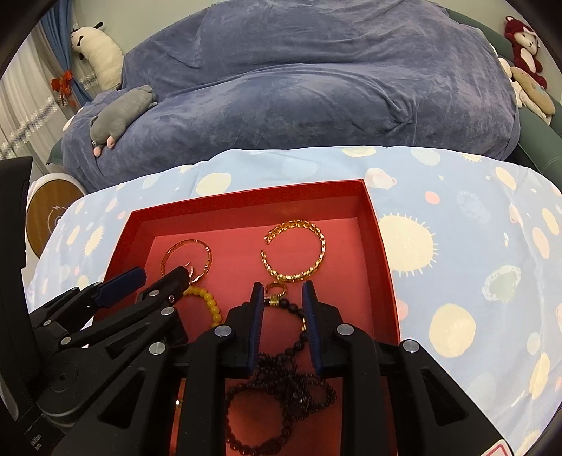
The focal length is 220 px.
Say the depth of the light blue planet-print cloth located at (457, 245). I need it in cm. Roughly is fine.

16 cm

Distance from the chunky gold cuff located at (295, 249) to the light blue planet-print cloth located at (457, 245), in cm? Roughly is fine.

16 cm

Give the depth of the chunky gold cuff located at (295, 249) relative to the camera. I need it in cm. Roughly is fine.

19 cm

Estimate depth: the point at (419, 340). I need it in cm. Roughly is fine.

13 cm

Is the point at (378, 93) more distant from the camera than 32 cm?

yes

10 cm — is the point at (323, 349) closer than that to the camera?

yes

